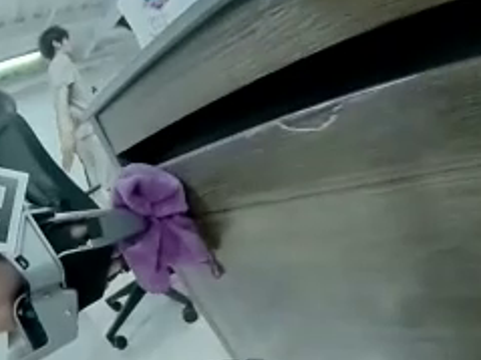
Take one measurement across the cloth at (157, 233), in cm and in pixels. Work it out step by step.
Physical size ≈ 12.9 cm
Endpoints: (127, 165), (177, 275)
Size in pixels = sqrt((177 - 127)^2 + (275 - 165)^2) = 121 px
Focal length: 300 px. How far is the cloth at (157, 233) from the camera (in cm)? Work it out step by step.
Distance from the camera = focal length * physical size / size in pixels = 300 * 12.9 / 121 = 32.0 cm
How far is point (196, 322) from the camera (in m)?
1.191
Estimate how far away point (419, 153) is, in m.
0.161
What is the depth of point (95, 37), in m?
4.072
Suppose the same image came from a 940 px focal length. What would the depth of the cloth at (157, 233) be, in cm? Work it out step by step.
Distance from the camera = focal length * physical size / size in pixels = 940 * 12.9 / 121 = 100.2 cm
